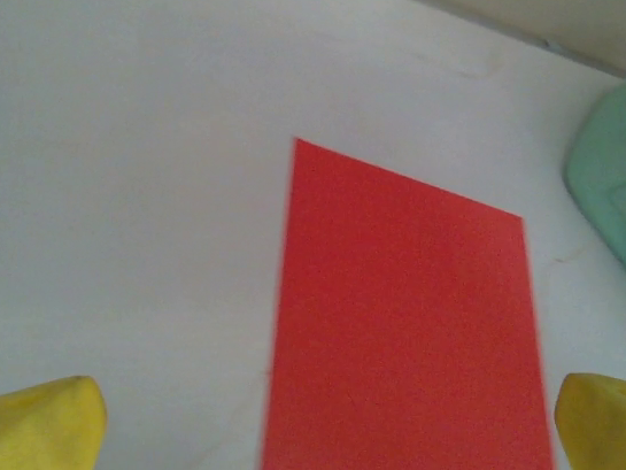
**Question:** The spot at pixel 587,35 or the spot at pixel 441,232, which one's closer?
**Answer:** spot at pixel 441,232

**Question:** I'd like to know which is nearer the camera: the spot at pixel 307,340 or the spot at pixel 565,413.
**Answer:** spot at pixel 565,413

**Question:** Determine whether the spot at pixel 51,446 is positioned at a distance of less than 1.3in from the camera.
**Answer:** no

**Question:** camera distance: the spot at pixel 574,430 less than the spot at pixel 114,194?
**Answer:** yes

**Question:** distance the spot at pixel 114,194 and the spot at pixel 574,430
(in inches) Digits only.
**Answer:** 8.0

